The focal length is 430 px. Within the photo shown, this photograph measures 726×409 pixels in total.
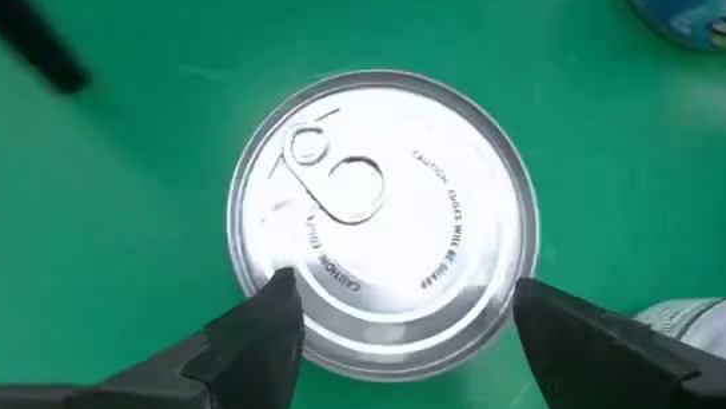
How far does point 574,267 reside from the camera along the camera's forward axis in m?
0.154

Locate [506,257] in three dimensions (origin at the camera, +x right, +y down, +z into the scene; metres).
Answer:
(0.037, 0.014, 0.109)

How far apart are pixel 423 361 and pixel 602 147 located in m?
0.118

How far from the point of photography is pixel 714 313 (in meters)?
0.121

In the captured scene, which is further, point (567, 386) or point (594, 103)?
point (594, 103)

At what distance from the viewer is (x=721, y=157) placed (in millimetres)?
176

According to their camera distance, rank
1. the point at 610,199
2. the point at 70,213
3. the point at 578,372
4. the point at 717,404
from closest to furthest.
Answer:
the point at 717,404, the point at 578,372, the point at 70,213, the point at 610,199

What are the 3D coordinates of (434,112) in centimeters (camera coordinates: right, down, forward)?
(1.9, -2.4, 11.4)

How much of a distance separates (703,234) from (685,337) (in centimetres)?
6.9

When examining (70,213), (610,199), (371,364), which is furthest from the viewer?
(610,199)

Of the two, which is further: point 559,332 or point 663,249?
point 663,249

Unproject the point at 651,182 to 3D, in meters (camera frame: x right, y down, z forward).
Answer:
(0.115, -0.009, 0.168)

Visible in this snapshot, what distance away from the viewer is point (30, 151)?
0.139 meters

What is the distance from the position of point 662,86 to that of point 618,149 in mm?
39

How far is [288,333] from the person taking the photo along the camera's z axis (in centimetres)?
8.7

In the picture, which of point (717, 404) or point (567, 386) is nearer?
point (717, 404)

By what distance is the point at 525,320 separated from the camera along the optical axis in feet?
0.327

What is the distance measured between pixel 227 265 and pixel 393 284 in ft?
0.197

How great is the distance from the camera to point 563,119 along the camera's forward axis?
169 mm

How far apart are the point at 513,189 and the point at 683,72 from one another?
133 millimetres

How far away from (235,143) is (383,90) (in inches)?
2.35

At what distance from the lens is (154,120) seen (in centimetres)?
14.7

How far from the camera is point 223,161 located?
147 millimetres
